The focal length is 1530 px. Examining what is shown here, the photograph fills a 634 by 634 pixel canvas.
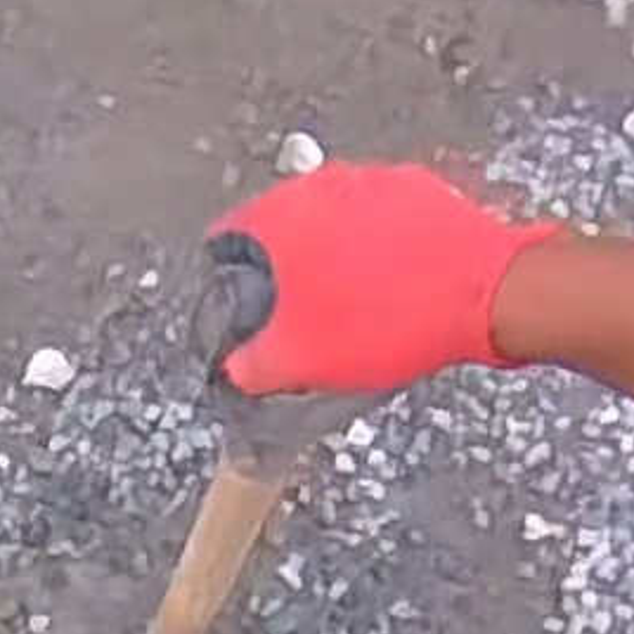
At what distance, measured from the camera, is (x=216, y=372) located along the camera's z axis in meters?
0.646

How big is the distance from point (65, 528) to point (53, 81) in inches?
22.11

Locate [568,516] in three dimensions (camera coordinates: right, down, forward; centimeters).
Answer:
(26.2, 21.0, 162.0)

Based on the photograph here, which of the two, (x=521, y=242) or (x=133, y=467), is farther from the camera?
(x=133, y=467)

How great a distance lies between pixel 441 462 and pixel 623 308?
1107 millimetres

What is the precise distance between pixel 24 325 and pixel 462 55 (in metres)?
0.633

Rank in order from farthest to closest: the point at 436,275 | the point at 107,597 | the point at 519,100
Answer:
the point at 519,100 > the point at 107,597 > the point at 436,275

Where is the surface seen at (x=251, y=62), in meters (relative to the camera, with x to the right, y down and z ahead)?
(-0.080, -0.306, 1.867)

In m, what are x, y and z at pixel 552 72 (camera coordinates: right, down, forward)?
(0.281, -0.294, 1.903)

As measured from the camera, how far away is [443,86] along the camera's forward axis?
6.232 feet

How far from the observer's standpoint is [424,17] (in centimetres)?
192.2

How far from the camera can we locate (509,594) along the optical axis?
5.170 feet

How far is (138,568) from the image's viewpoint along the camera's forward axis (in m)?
1.556

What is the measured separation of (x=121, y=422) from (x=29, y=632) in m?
0.250

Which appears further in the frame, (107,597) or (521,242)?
(107,597)

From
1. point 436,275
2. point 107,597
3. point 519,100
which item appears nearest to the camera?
point 436,275

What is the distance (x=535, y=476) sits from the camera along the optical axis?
5.364ft

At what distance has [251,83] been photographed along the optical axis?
1.862 metres

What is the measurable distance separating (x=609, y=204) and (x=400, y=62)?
1.012 feet

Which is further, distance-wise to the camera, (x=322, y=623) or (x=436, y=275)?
(x=322, y=623)

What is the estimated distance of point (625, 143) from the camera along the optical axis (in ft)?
6.125

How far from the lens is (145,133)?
180.5cm

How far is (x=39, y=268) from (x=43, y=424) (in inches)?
7.69
